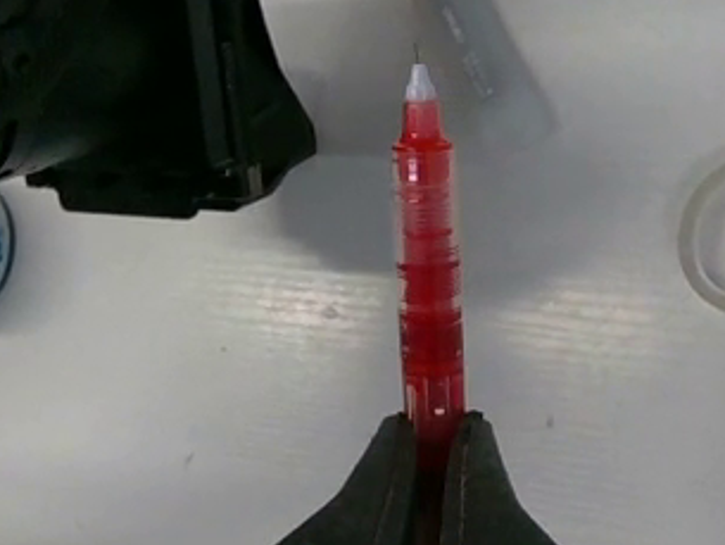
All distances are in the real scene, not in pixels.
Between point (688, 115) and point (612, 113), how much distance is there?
0.085 feet

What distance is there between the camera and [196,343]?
37.6cm

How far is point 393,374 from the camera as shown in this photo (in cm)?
33.9

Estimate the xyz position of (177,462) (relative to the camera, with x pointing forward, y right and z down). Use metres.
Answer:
(0.373, -0.072, 0.075)

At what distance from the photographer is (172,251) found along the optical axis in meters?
0.39

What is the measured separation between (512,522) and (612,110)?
0.24 metres

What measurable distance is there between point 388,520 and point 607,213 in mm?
234

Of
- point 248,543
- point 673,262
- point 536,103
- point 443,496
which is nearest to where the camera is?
point 443,496

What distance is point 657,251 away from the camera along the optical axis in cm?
30.4

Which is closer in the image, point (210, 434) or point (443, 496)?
point (443, 496)

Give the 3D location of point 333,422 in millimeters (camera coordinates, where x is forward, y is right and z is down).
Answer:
(347, -10, 56)

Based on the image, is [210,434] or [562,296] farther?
[210,434]

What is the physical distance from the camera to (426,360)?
136 mm

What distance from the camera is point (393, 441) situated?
12.9cm

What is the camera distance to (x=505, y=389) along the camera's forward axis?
0.32 metres

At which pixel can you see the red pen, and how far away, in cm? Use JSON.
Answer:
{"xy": [424, 270], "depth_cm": 13.3}

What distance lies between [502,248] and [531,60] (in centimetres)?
6.8

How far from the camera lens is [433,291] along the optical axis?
13.4 cm
